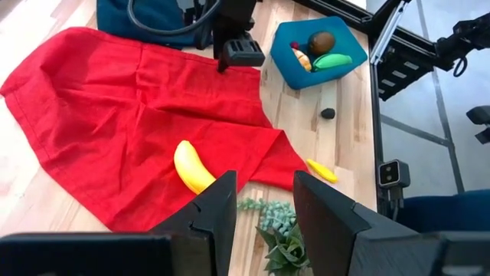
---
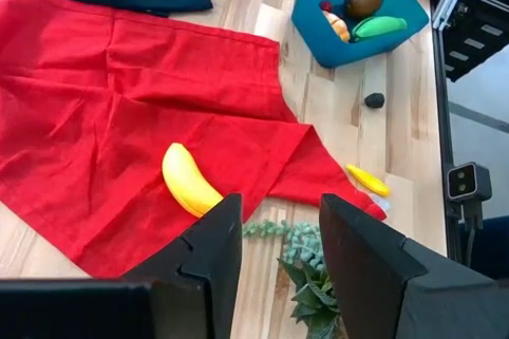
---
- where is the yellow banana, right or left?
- Right.
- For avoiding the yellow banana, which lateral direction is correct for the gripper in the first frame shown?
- Left.
